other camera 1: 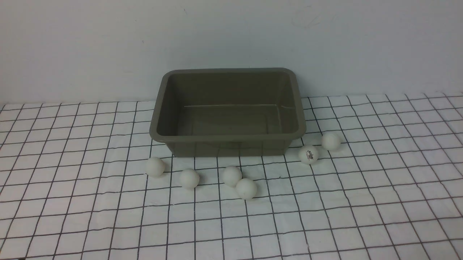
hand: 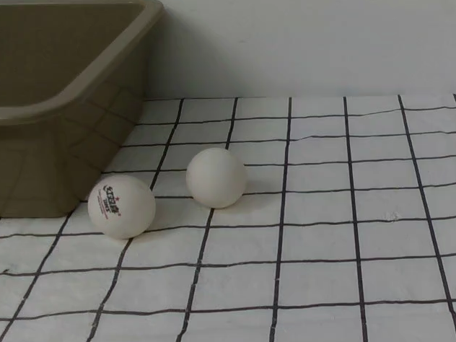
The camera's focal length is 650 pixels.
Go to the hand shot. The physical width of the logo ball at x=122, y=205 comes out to 4.0 cm.
